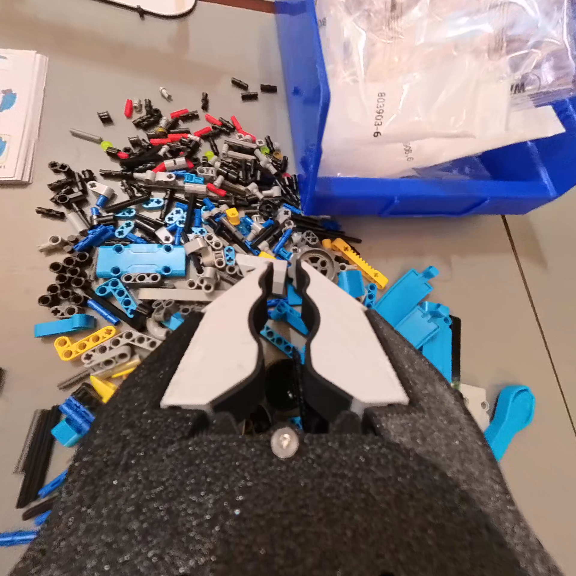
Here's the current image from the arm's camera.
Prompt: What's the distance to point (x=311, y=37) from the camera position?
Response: About 12.4 centimetres.

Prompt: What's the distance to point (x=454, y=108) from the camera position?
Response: About 14.5 centimetres.

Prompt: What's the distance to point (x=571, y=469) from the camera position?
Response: About 18.7 centimetres.

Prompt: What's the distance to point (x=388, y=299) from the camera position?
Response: About 19.8 centimetres.

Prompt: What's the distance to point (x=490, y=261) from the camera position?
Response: About 22.9 centimetres.

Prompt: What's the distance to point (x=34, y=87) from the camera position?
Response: About 19.5 centimetres.

